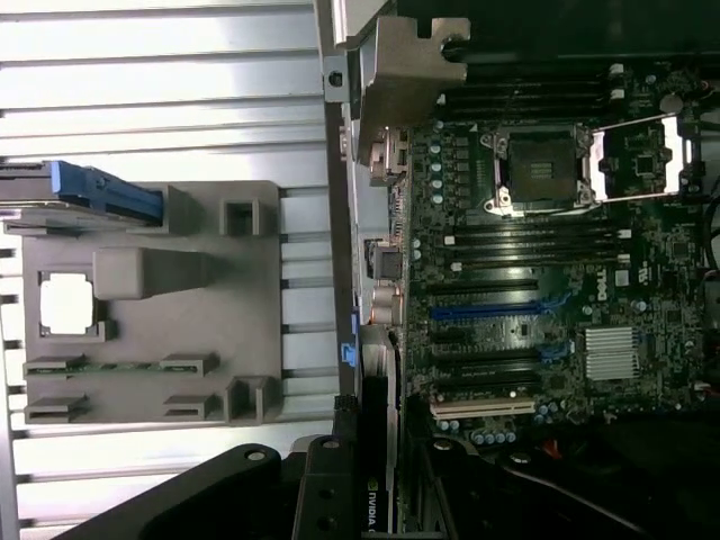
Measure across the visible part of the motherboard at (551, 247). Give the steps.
Actual size ≈ 28.9 cm
Edge pixels: (546, 83), (557, 422)
Apparent size = sqrt((557 - 546)^2 + (422 - 83)^2) = 339 px
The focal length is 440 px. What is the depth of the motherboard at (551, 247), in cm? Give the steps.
Depth = focal length * actual size / apparent size = 440 * 28.9 / 339 = 37.5 cm
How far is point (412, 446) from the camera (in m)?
0.118
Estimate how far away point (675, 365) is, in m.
0.384
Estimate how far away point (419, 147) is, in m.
0.370
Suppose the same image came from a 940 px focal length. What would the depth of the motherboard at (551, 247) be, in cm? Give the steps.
Depth = focal length * actual size / apparent size = 940 * 28.9 / 339 = 80.1 cm
